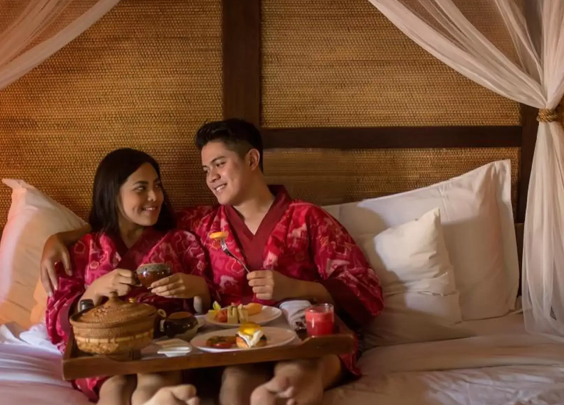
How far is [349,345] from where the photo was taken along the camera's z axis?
207 centimetres

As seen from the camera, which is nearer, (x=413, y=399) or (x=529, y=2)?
(x=413, y=399)

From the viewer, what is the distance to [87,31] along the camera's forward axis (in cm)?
298

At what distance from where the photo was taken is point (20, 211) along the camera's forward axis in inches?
112

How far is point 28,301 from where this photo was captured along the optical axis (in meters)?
2.78

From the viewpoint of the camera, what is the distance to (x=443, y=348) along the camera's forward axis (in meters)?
2.57

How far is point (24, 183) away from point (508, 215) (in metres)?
1.81

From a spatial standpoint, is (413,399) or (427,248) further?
(427,248)

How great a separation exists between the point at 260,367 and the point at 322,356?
0.55 ft

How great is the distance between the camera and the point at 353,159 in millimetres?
3107

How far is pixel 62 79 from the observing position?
2987 millimetres

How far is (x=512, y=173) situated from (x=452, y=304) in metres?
0.72

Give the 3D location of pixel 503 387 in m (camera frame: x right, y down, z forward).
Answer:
(0.62, 0.52, 2.26)

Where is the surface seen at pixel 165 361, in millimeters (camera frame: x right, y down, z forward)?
(-290, 396, 1954)

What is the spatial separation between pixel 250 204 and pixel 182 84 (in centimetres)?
62

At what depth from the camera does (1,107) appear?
298cm

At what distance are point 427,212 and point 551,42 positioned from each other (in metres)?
0.69

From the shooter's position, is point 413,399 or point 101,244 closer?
point 413,399

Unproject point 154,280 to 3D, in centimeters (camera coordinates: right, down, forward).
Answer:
(-38, 23, 232)

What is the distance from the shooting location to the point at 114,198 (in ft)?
8.51

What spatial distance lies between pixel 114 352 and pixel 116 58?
1402mm
